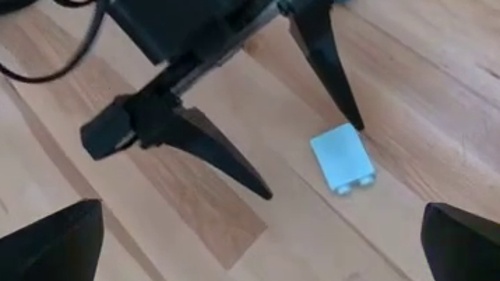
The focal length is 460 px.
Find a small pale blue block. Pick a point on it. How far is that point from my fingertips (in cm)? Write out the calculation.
Where the fingertips would meet: at (269, 220), depth ≈ 10.9 cm
Small pale blue block: at (344, 161), depth ≈ 31.2 cm
Forward = object depth - fingertip depth = 31.2 - 10.9 = 20.3 cm
Right of the fingertips ≈ 7.1 cm
Down from the fingertips ≈ -0.6 cm
Straight-line distance = sqrt(forward^2 + right^2 + down^2) = sqrt(20.3^2 + 7.1^2 + (-0.6)^2) = 21.5 cm
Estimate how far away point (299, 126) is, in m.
0.346
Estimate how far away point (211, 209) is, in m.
0.359
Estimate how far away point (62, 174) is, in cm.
42.3
